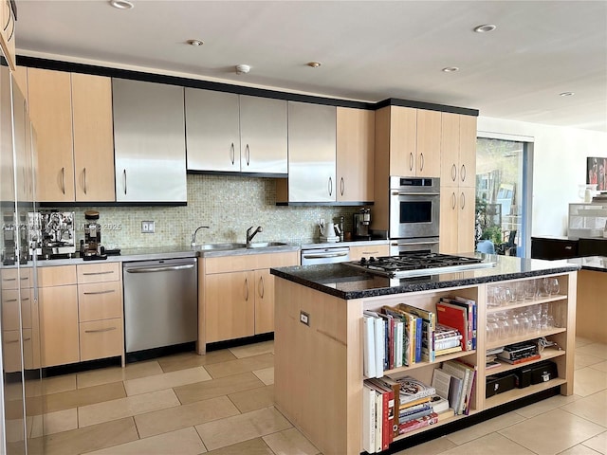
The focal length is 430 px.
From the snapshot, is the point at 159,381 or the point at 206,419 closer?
the point at 206,419

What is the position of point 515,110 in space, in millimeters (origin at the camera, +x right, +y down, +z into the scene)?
(2932, -1620, 6016)

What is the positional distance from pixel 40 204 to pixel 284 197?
2289mm

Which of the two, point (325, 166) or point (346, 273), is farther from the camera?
point (325, 166)

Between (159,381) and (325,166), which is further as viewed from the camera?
(325,166)

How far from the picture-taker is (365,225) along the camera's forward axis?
5199mm

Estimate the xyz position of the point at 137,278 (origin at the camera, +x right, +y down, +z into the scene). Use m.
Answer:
(-1.41, 0.43, 3.68)

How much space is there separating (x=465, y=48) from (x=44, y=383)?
13.4 ft

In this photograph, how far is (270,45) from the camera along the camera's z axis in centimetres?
350

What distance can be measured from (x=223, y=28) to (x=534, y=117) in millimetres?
5184

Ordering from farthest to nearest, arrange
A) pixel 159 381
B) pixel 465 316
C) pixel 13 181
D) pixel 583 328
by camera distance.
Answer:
pixel 583 328
pixel 159 381
pixel 465 316
pixel 13 181

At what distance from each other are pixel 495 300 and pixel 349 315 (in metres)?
1.24

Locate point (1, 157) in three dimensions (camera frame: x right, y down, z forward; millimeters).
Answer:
(-969, -224, 1395)

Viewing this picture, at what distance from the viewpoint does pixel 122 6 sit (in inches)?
109

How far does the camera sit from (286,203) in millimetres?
4727

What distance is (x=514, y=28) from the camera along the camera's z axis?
315 centimetres

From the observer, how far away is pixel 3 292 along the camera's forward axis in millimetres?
1371

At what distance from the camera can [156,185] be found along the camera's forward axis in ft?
13.0

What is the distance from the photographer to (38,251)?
319 centimetres

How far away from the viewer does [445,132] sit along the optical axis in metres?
5.32

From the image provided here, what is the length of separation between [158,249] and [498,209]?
206 inches

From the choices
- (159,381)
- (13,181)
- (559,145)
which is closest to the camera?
(13,181)

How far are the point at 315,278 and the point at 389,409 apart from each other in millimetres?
798
